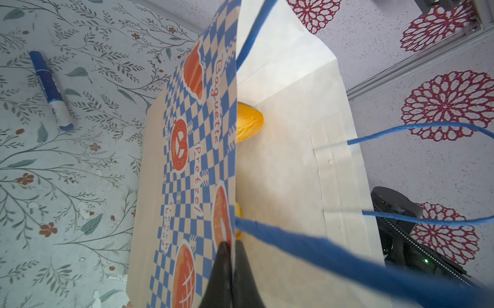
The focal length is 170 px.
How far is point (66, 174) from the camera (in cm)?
27.2
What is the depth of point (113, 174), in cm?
30.2
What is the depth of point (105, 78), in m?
0.332
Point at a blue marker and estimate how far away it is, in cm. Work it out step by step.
Pixel: (45, 79)
Endpoints: (32, 51), (69, 130)
Span in pixels = sqrt((69 - 32)**2 + (130 - 51)**2) = 87 px
Real span ~ 13.7 cm
Distance from the camera = focal length * real span / span in pixels = 170 * 13.7 / 87 = 26.8 cm
